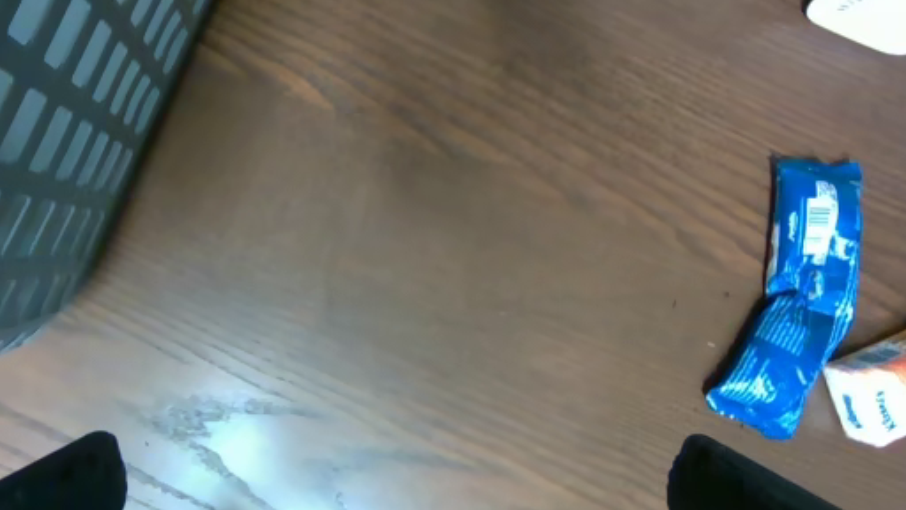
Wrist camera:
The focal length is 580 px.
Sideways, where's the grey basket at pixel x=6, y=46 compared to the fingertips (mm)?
Just about 119 mm left.
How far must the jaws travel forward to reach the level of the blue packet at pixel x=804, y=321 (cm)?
About 24.6 cm along the axis.
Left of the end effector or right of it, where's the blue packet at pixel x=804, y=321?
That's right.
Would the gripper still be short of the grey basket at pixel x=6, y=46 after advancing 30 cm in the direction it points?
No.
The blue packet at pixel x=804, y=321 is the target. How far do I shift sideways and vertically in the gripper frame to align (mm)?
Go 268 mm right and 125 mm down.
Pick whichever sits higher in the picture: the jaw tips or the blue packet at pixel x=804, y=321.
In the picture, the blue packet at pixel x=804, y=321 appears higher than the jaw tips.
